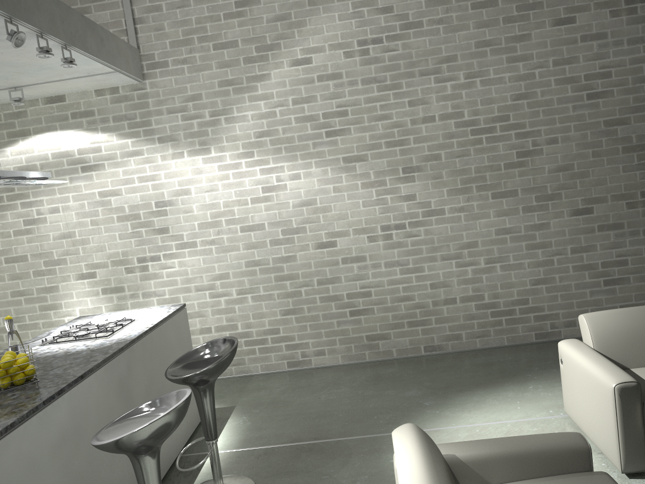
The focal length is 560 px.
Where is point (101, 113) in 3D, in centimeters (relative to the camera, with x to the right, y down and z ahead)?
(-215, -125, 543)

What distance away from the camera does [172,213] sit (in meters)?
5.49

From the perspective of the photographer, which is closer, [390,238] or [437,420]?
[437,420]

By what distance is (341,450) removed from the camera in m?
3.73

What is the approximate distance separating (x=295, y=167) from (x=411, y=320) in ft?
6.10

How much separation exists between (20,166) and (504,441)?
16.9ft

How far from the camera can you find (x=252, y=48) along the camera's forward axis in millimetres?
5282

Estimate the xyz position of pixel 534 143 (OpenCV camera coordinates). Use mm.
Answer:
(1978, -920, 5214)

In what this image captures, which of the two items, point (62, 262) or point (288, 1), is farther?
point (62, 262)

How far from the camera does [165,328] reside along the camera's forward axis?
402 centimetres

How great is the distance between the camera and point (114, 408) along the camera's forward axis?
3.11m

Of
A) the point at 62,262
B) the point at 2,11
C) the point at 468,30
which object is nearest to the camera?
the point at 2,11

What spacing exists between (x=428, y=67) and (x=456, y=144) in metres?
0.76

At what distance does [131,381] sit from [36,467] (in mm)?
1020

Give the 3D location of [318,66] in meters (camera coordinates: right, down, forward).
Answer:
(-0.04, -1.65, 5.27)

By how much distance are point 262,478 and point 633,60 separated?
15.6ft

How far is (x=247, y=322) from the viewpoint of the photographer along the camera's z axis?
18.2 feet

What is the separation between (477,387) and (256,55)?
11.7 feet

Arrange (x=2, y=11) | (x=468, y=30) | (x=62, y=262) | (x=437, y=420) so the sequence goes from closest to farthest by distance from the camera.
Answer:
(x=2, y=11)
(x=437, y=420)
(x=468, y=30)
(x=62, y=262)

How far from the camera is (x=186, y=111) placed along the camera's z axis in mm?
5382

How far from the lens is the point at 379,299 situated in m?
5.45

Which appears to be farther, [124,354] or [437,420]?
[437,420]

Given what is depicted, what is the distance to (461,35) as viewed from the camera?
203 inches
